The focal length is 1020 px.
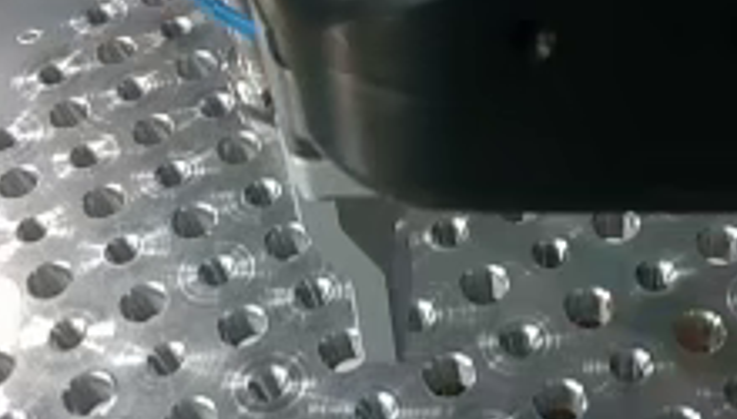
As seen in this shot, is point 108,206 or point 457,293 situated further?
point 108,206

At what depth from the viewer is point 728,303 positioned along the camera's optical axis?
0.17 meters

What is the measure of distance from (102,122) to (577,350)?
116 mm

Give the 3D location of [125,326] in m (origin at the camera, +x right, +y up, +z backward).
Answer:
(-0.044, -0.022, -0.194)

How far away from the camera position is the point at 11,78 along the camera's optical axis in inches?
9.60

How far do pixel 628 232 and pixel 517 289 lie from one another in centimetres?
2.4

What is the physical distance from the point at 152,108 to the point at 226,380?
2.87 inches

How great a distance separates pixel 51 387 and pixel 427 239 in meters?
0.07

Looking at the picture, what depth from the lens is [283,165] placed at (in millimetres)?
214

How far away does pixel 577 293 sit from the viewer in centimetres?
18.2

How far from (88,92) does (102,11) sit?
1.11 inches

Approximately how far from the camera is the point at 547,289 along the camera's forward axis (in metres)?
0.18

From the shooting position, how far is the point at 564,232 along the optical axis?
19.0cm

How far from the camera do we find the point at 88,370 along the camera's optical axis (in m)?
0.19

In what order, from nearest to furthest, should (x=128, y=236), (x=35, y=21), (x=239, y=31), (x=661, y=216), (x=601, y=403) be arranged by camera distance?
(x=601, y=403) < (x=661, y=216) < (x=128, y=236) < (x=239, y=31) < (x=35, y=21)

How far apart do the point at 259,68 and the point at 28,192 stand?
0.05m

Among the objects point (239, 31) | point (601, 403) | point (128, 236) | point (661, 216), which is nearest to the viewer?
point (601, 403)

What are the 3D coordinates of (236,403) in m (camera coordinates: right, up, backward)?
(-0.023, -0.034, -0.179)

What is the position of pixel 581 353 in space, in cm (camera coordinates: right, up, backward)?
(3.7, -2.5, -17.3)

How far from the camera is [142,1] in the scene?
9.99 inches

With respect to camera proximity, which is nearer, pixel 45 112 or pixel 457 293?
pixel 457 293

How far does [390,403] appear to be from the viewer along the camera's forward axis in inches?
6.85
